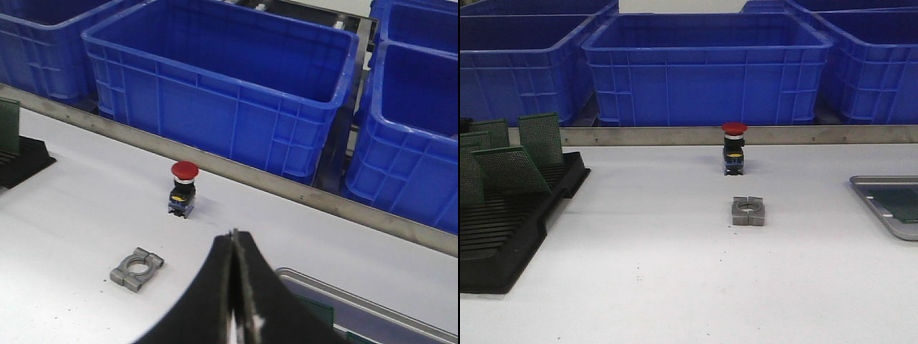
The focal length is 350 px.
Give the depth of the tray at (336, 287) relative to the camera. about 44.0 centimetres
depth of pixel (122, 47) about 55.4 centimetres
Between pixel (428, 108) and pixel (381, 129), what's closest to the camera? pixel (381, 129)
Pixel (177, 290) — depth? about 41.2 centimetres
Give the depth of pixel (408, 142) relative to the camera. about 47.5 centimetres
Report the depth value at pixel (60, 34). about 60.0 centimetres
How far does the camera sit from pixel (309, 193)? about 57.9 centimetres
